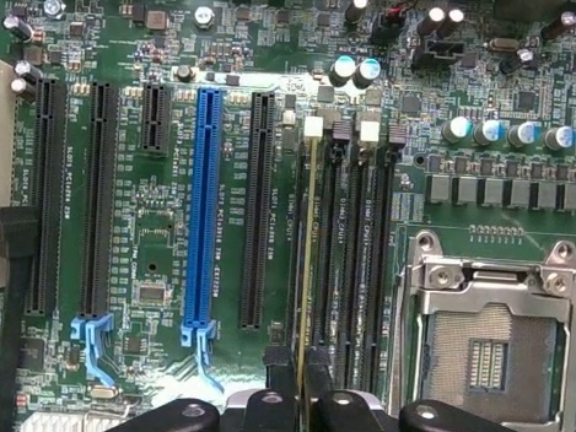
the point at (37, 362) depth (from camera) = 18.8 cm
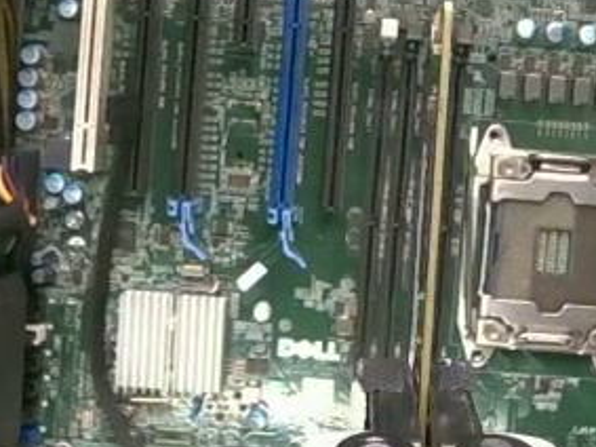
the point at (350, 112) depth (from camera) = 34.9 cm
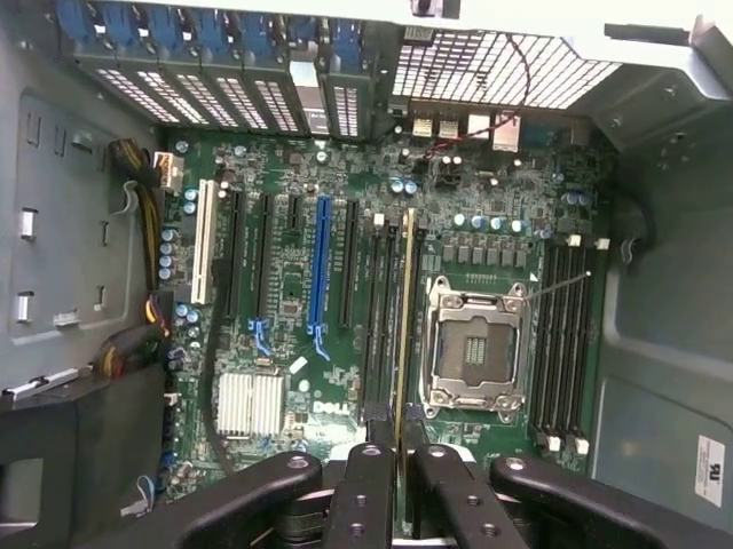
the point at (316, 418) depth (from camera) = 32.8 cm
